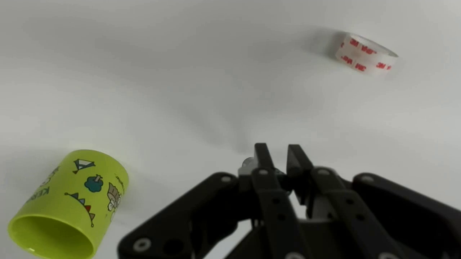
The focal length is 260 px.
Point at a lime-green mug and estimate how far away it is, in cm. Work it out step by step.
Location: (77, 191)
Opposite edges: (37, 188), (109, 224)
Size in the image = √((109 − 37)² + (224 − 188)²) = 80 px
Actual size ≈ 8.0 cm
Depth = focal length × actual size ÷ size in the image = 260 × 8.0 ÷ 80 = 26.0 cm
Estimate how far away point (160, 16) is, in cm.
22.8
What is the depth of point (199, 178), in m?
0.344
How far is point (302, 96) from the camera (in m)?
0.267
